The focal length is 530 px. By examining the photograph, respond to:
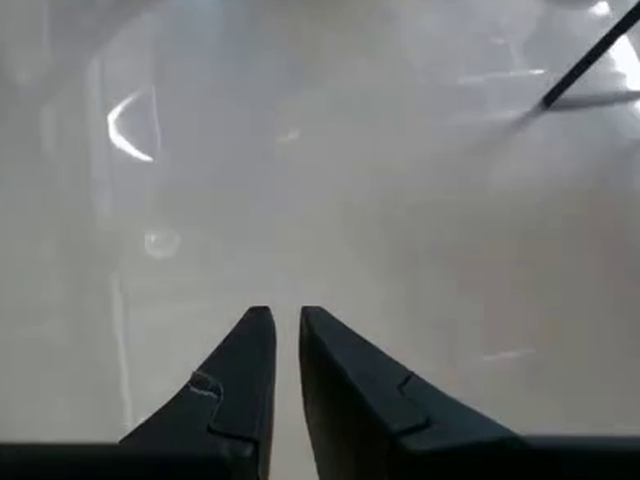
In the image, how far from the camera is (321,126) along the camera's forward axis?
0.457 m

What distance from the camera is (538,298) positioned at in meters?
0.433

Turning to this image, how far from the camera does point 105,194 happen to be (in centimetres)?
39.4

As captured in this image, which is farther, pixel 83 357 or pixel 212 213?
pixel 212 213

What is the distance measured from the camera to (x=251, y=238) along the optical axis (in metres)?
0.405

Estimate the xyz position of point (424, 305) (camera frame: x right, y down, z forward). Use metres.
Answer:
(0.076, 0.049, 0.412)

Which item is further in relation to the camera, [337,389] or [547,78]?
[547,78]

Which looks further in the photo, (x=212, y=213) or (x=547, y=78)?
(x=547, y=78)

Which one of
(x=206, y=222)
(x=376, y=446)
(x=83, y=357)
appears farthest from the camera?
(x=206, y=222)

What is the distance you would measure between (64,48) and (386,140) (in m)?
0.293

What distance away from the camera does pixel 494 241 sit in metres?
0.446

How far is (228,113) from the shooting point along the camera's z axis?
0.445 meters

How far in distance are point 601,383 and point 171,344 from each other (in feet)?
1.034

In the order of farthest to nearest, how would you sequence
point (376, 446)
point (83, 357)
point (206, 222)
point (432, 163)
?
point (432, 163), point (206, 222), point (83, 357), point (376, 446)

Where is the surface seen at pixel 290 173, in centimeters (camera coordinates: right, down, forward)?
(-2.5, -5.4, 43.3)

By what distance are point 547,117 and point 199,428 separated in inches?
20.22

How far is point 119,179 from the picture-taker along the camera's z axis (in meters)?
0.401

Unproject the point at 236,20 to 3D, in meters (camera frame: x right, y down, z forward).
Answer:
(-0.078, -0.204, 0.487)

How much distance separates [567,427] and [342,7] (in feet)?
1.330

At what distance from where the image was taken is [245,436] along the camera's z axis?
5.8 centimetres

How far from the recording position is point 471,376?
1.306 feet

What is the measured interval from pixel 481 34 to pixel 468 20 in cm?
2.0
